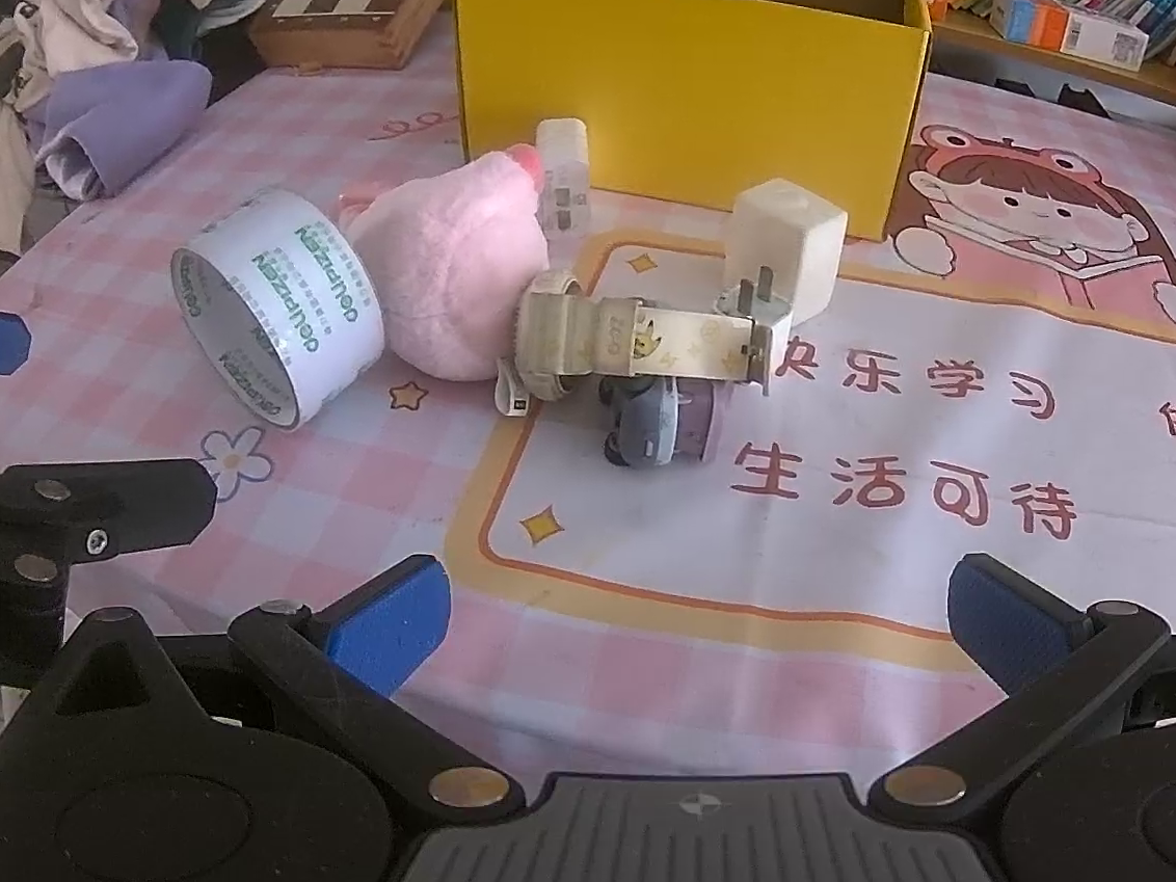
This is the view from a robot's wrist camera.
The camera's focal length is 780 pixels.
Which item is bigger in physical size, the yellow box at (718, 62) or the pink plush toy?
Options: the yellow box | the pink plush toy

the yellow box

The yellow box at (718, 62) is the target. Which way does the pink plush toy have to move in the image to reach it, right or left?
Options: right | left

right

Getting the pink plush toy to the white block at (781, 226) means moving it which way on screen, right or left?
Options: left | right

right

